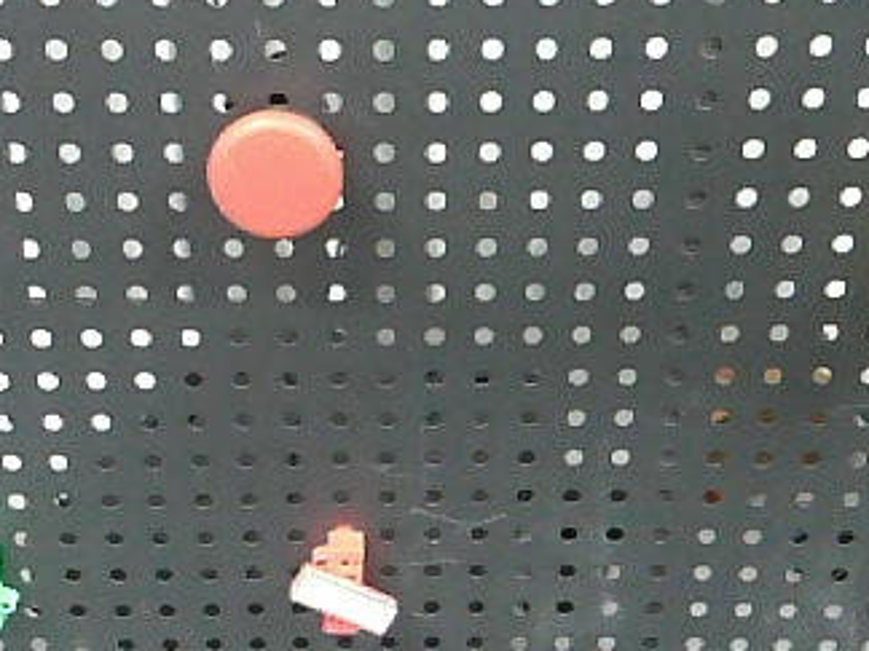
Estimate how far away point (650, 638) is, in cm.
47.9
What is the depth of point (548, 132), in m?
0.394
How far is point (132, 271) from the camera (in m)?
0.413
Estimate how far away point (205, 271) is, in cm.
41.4
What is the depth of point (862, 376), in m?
0.435
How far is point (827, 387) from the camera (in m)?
0.435
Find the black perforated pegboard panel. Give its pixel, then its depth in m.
(156, 296), 0.417 m
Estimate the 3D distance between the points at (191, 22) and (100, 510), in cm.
17.3
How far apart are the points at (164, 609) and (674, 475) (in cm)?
18.7
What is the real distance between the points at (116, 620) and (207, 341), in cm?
11.8
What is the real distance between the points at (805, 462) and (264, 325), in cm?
18.8
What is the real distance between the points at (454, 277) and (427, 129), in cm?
4.9
